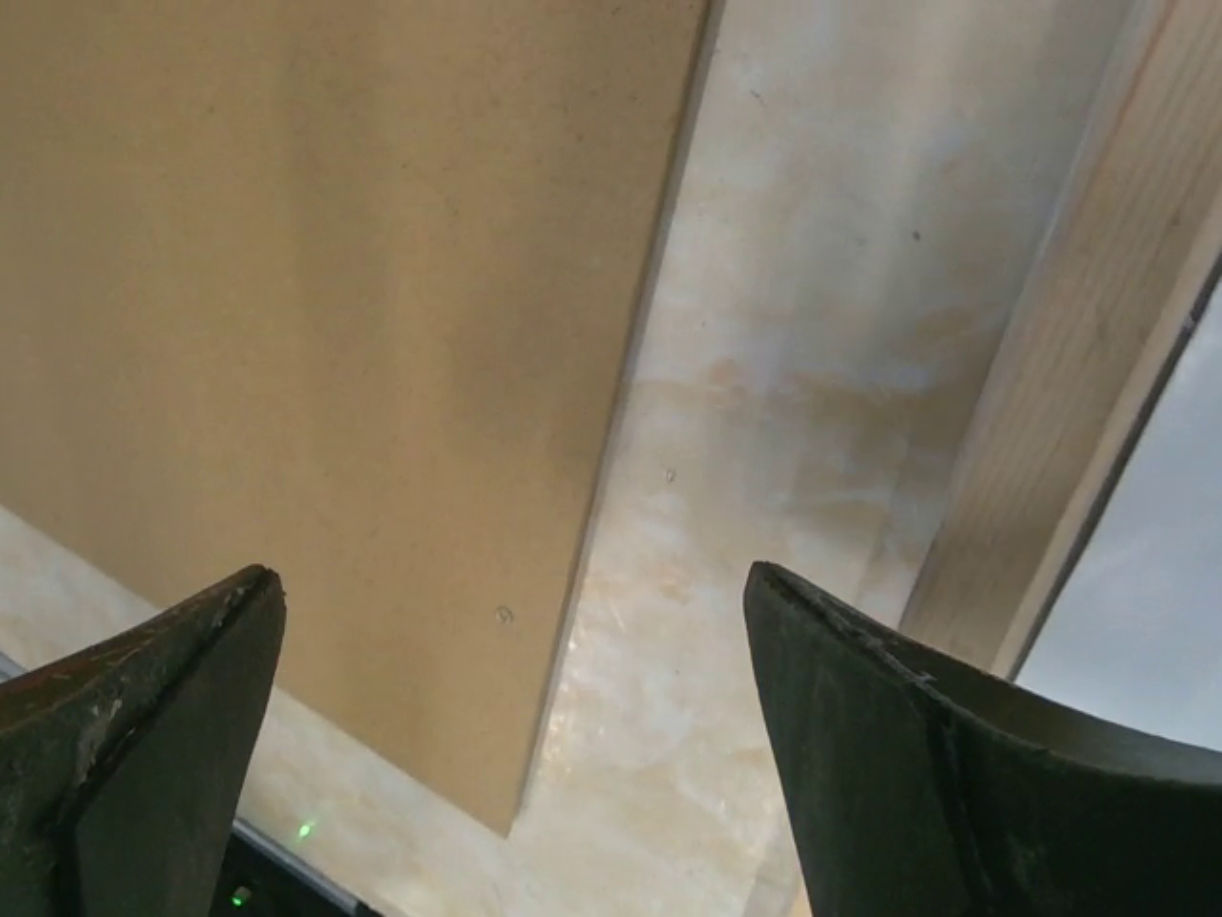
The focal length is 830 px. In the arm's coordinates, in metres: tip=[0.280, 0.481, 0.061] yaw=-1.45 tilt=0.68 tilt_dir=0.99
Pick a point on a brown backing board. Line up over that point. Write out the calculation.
Brown backing board: at (256, 230)
Where the gripper would land: (611, 493)
Offset right in the picture ≈ -0.094 m
Offset up in the picture ≈ 0.048 m
Picture right, in the arm's axes = (cos(yaw), sin(yaw)) = (cos(-1.45), sin(-1.45)) = (0.121, -0.993)
Picture up, in the arm's axes = (-sin(yaw), cos(yaw)) = (0.993, 0.121)
Move = offset right × picture right + offset up × picture up = -0.094 × (0.121, -0.993) + 0.048 × (0.993, 0.121) = (0.036, 0.099) m
New position = tip + move = (0.280, 0.481) + (0.036, 0.099) = (0.316, 0.580) m
Distance to move = √(0.036² + 0.099²) = 0.105 m
Lined up before the move (within 0.02 m)? 0.105 ≥ 0.02, so no
